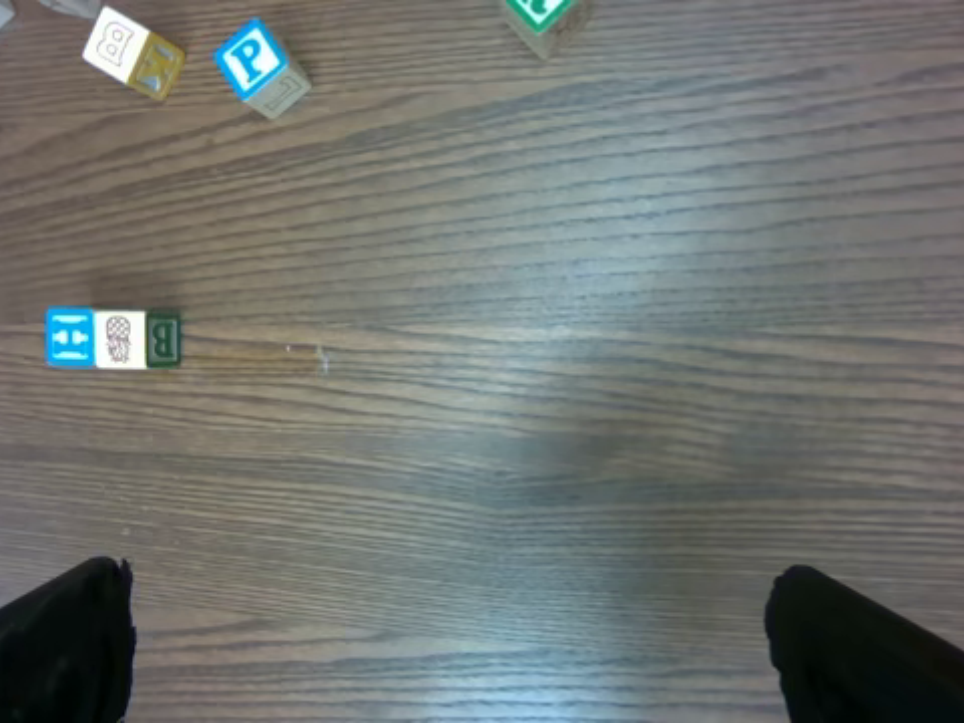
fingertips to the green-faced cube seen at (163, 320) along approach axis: 25 cm
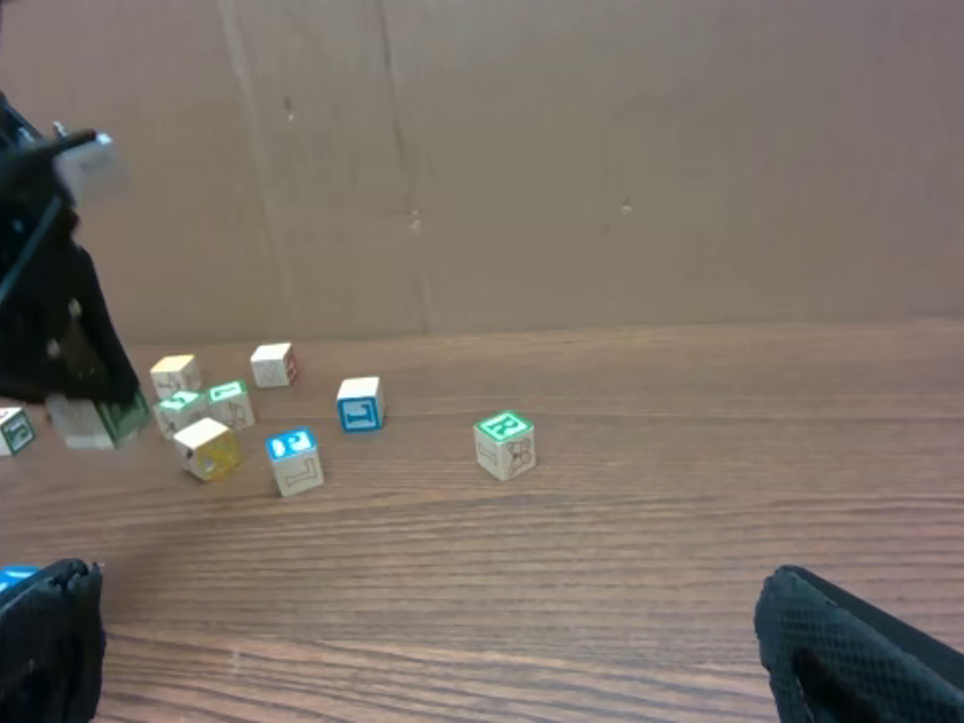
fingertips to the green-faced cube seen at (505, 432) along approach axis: 29 cm
